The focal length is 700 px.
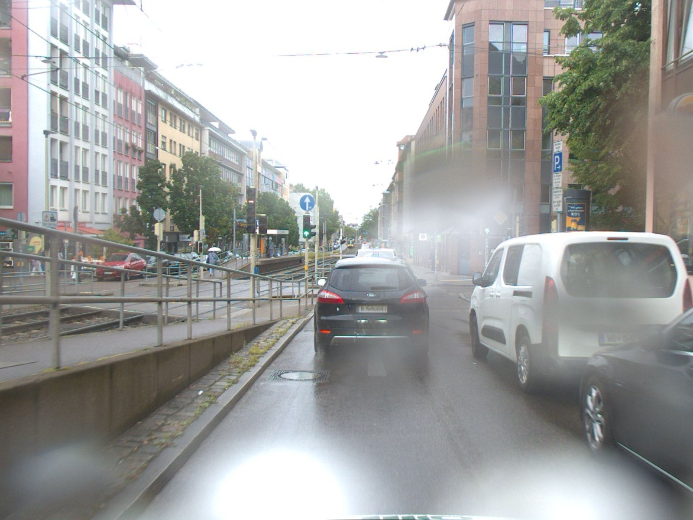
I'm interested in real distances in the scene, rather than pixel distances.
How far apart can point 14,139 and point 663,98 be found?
140ft

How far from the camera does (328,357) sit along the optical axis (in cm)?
1042

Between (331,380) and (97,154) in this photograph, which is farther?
(97,154)

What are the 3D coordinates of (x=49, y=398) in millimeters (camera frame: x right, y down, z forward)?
(-1755, 780, 4231)

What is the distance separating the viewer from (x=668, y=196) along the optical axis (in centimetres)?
1357

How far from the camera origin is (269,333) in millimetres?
12735

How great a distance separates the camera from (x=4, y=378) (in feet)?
13.1

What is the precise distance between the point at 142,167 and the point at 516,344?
53.6 meters

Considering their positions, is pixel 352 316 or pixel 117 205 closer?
pixel 352 316

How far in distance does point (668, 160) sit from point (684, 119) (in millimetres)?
2425

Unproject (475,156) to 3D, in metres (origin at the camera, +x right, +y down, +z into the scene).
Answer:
(8.42, -6.46, 45.26)

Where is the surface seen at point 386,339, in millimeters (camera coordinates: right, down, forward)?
(568, 1080, 9932)

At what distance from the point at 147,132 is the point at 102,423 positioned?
6742cm

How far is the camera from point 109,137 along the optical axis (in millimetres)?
57132

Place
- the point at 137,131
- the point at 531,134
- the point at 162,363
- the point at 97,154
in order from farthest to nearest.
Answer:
the point at 137,131, the point at 97,154, the point at 531,134, the point at 162,363

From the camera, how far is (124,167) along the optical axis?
61617mm

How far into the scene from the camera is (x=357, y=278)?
10.0m

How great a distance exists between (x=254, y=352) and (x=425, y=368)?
2.49 meters

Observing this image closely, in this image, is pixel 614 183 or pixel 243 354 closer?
pixel 243 354

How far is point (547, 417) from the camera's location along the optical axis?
291 inches

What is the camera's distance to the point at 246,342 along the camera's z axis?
11.0 m

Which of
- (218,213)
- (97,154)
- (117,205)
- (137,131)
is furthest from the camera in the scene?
(218,213)

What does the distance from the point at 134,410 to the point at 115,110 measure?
190 ft
